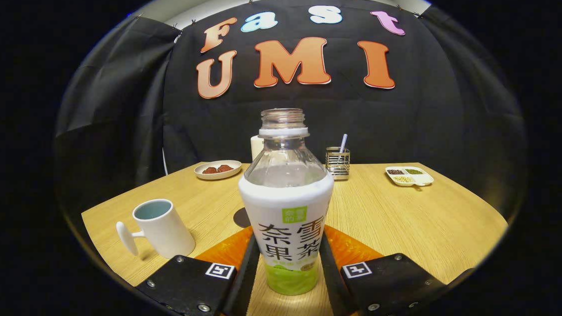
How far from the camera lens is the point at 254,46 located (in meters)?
0.612

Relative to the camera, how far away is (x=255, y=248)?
11.0 centimetres

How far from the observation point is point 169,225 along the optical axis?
0.167 metres

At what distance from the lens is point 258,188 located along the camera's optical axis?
87 mm

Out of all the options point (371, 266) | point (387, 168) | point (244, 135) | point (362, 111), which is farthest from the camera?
point (244, 135)

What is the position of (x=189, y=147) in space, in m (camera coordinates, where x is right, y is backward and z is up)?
(-0.555, -0.880, 0.075)

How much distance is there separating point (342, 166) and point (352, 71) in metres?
0.457

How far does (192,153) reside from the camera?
88.9cm

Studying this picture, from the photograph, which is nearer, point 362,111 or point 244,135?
point 362,111

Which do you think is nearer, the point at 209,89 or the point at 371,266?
the point at 371,266

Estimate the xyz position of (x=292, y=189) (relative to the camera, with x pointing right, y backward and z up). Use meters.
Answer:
(0.006, -0.084, -0.019)

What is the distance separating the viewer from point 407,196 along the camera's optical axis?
29.4cm

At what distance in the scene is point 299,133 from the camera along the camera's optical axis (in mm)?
95

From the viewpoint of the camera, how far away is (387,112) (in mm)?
547

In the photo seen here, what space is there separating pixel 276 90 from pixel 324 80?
0.206 m

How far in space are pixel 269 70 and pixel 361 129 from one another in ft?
1.591

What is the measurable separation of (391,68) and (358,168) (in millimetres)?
533

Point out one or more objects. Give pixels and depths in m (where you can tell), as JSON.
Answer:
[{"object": "white container", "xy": [256, 147]}, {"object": "oval plate", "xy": [218, 169]}, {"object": "wooden table", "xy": [415, 217], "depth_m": 0.212}, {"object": "white mug", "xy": [162, 227], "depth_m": 0.155}, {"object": "dark round coaster", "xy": [240, 217], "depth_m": 0.300}, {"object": "wire holder", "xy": [338, 162]}]
